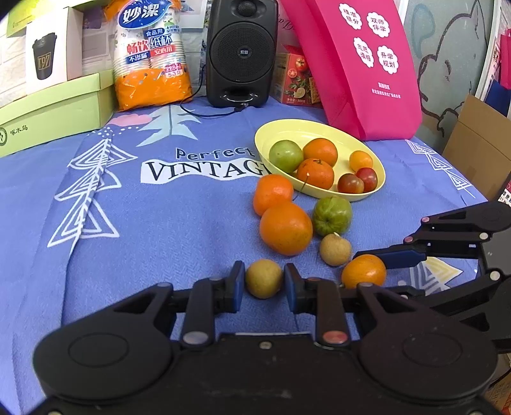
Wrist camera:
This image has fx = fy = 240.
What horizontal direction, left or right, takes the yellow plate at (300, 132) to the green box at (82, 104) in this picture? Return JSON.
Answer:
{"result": "left"}
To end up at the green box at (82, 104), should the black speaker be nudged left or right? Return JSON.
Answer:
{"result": "left"}
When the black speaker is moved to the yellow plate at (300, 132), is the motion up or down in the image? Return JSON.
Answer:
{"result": "down"}
